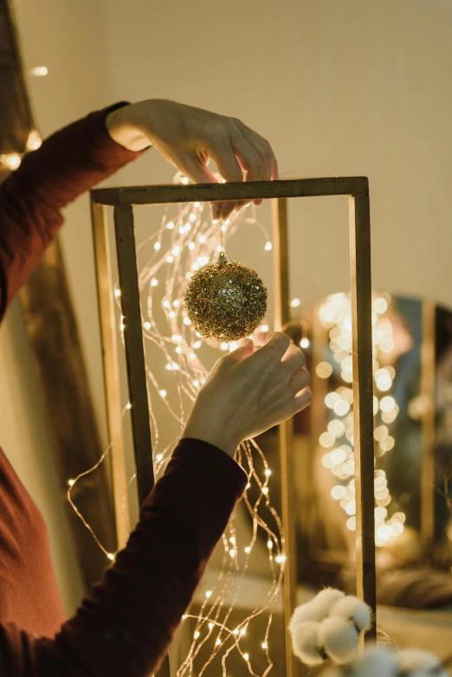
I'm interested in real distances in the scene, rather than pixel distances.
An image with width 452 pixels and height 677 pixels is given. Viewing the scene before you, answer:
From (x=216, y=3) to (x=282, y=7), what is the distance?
5.7 inches

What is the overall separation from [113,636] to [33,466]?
74 cm

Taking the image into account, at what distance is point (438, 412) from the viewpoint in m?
1.25

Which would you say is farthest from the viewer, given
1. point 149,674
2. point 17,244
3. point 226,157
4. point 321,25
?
point 321,25

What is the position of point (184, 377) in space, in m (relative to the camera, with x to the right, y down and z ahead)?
(-0.11, 0.10, 1.36)

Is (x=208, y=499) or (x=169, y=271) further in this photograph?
(x=169, y=271)

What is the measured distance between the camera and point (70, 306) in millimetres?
1180

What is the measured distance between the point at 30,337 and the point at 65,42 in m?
0.66

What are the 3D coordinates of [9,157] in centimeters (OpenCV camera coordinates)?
(-43, -36, 103)

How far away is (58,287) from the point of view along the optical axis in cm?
115

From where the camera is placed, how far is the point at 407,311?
48.8 inches

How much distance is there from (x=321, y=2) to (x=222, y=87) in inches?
10.4

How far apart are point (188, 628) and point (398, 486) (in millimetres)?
611

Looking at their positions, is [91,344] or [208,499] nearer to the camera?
[208,499]

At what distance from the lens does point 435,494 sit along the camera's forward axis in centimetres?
126

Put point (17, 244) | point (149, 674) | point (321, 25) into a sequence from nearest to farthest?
point (149, 674) < point (17, 244) < point (321, 25)

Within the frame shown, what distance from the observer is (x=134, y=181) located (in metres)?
1.27

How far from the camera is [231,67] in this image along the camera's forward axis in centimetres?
116

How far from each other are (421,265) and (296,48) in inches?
22.0

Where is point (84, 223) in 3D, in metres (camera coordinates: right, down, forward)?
(-0.35, -0.28, 1.28)

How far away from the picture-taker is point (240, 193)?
0.57m

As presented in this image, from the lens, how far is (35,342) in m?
1.13

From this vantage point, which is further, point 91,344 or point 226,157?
point 91,344
